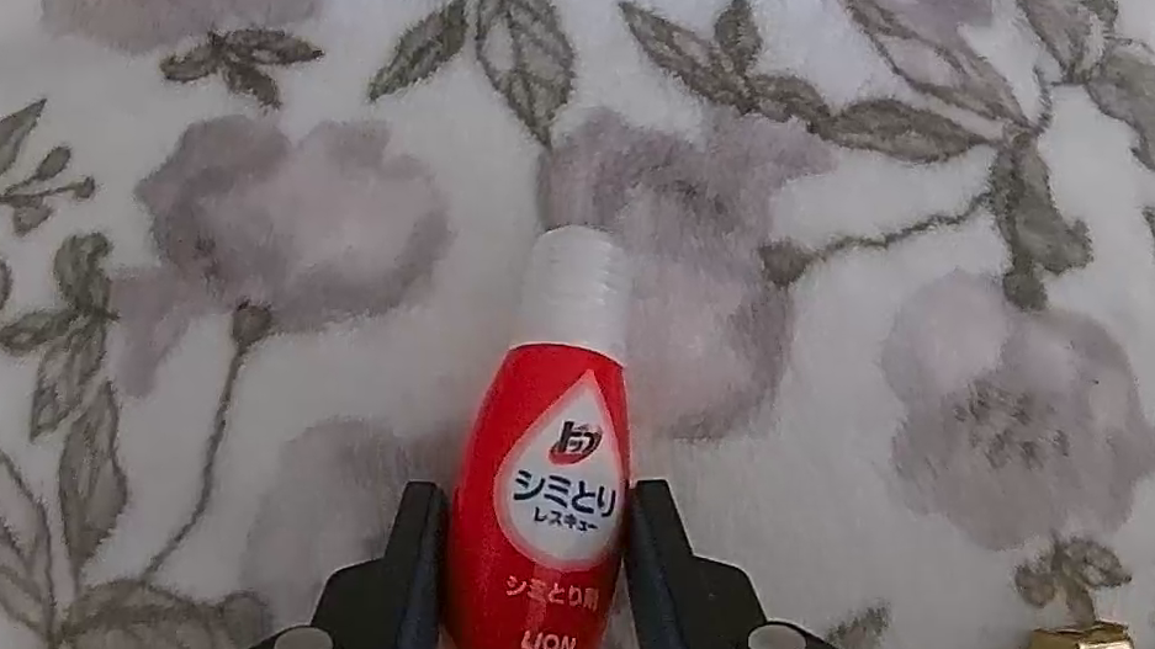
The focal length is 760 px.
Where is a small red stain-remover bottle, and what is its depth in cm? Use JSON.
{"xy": [541, 489], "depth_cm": 11.0}
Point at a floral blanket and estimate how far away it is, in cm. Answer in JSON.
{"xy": [75, 144], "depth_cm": 14.8}
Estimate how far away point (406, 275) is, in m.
0.142
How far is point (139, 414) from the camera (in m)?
0.135
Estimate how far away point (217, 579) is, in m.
0.128
